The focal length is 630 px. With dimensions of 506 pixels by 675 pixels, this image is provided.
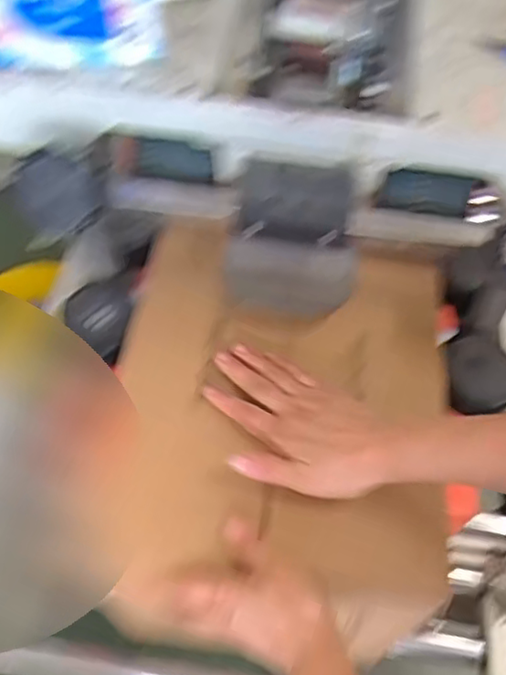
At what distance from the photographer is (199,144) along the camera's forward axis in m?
0.542

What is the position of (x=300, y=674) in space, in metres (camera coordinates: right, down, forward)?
(0.027, 0.188, 0.348)

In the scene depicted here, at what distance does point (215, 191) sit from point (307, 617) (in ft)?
1.082

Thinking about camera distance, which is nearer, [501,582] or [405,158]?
[405,158]

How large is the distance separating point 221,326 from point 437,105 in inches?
9.87

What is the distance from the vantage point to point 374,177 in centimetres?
53.7

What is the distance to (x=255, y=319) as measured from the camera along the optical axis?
0.545 metres

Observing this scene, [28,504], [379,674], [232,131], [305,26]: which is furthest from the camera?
[28,504]

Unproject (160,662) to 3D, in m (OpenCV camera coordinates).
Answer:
(-0.096, 0.340, 0.660)

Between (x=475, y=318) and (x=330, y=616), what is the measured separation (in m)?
0.336

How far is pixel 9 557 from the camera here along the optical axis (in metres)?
0.768

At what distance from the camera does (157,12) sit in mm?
512

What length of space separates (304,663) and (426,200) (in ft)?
1.236

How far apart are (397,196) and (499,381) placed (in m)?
0.183

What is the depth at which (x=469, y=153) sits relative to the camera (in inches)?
19.68

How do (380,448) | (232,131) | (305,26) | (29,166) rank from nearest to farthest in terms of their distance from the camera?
(380,448) < (29,166) < (232,131) < (305,26)

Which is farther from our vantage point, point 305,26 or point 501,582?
point 501,582

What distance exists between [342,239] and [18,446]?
1.785ft

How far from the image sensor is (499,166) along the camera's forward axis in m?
0.503

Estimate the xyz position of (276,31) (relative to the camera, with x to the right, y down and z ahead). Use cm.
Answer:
(2.2, -27.8, 58.3)

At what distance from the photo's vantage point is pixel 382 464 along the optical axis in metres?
0.420

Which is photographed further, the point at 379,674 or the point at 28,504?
the point at 28,504

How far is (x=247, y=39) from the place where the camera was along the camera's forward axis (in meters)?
0.611
